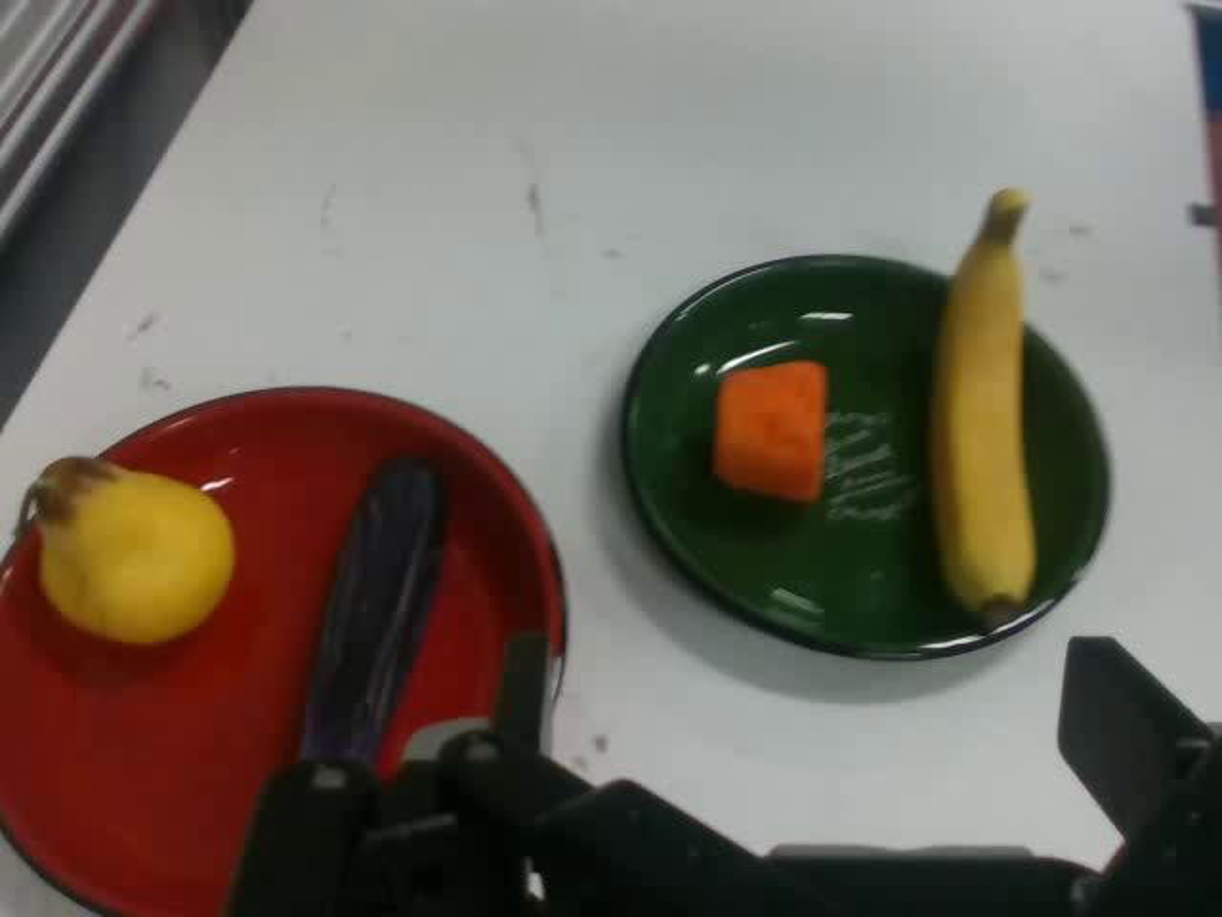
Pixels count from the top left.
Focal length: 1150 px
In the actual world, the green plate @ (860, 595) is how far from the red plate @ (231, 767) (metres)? approximately 0.272 m
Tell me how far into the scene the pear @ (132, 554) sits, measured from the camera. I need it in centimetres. approximately 45.0 cm
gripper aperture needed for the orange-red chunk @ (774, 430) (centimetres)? approximately 4.6 cm
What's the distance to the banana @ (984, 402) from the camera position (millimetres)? approximately 515 mm
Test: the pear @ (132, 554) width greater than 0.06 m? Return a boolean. true
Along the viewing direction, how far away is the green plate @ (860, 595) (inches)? approximately 19.9 in
